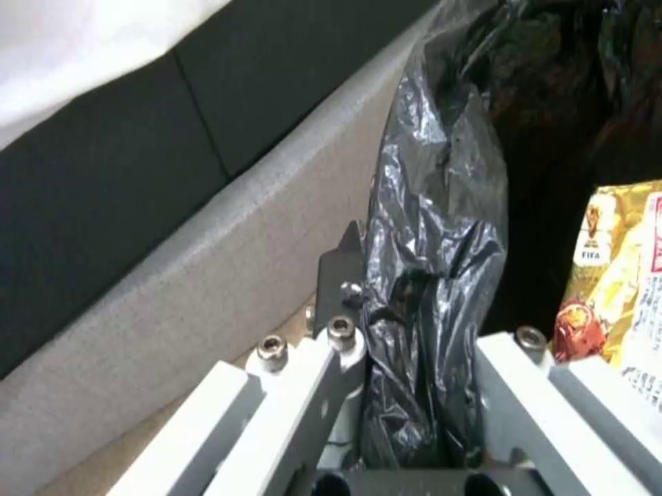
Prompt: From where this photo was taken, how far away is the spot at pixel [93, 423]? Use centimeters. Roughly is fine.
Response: 35 centimeters or so.

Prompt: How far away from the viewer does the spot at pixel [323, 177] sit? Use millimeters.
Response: The camera is 348 millimeters from the spot at pixel [323, 177].

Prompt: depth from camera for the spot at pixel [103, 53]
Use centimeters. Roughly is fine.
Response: Close to 22 centimeters.

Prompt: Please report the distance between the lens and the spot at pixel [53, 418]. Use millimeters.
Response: I'd estimate 326 millimeters.

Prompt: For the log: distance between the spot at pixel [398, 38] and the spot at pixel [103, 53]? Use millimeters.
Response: That's roughly 293 millimeters.

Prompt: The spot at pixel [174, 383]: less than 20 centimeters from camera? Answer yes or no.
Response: No

